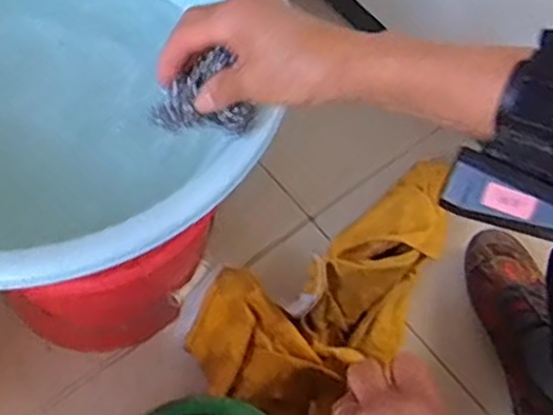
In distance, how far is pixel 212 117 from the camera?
0.453 metres

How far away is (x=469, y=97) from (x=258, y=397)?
0.409 meters

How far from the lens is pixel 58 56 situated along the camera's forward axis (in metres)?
0.626

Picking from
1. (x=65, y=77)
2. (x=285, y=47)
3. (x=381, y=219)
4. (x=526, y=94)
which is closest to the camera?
(x=526, y=94)

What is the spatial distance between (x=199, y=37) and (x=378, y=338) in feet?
1.377

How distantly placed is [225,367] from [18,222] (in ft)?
0.774

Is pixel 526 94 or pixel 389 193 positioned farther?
pixel 389 193

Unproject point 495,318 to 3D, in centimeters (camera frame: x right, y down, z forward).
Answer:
(22.4, 11.1, 77.3)

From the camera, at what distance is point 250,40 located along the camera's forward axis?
394mm

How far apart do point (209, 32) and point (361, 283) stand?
15.07 inches

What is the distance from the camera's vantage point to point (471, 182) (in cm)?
36.8

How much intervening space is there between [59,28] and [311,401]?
1.320 feet

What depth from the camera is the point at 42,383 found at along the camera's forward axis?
0.738 m

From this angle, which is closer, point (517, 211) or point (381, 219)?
point (517, 211)

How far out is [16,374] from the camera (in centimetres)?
73.9

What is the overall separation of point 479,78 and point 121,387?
0.523 meters

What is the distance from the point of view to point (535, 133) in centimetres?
35.5

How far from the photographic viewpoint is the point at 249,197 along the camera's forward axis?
872 millimetres

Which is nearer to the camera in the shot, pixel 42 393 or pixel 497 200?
pixel 497 200

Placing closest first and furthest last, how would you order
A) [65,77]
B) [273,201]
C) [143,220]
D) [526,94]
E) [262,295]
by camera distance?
[526,94] < [143,220] < [65,77] < [262,295] < [273,201]

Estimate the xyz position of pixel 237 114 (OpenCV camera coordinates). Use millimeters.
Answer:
(-24, -58, 450)

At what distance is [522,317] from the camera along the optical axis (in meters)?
0.757

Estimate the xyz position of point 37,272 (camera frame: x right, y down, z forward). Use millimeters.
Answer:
(-137, 36, 421)
